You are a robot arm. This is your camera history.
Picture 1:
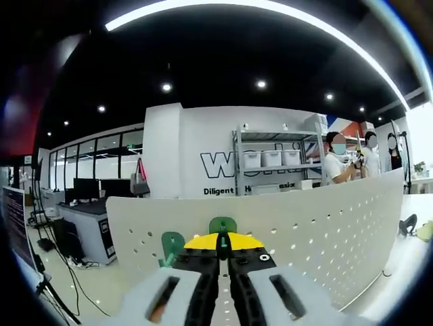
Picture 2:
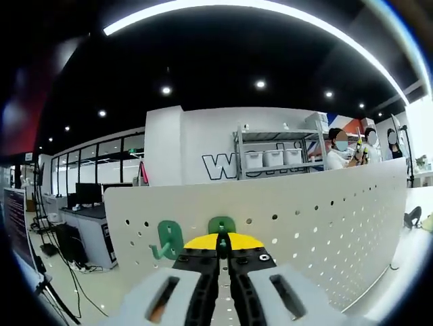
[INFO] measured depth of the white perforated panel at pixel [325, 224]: 0.123 m
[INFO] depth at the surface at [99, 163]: 3.003 m
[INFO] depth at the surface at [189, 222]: 0.125 m
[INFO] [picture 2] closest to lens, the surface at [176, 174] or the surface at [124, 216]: the surface at [124, 216]
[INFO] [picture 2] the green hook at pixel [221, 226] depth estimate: 0.123 m
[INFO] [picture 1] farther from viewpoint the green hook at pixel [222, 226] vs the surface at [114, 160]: the surface at [114, 160]
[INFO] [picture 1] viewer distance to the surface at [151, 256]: 0.125 m
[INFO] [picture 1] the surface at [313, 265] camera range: 0.125 m
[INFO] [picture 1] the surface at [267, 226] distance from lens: 0.130 m
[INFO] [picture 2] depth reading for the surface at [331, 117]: 2.741 m
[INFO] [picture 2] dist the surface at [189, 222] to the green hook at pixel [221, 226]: 0.031 m
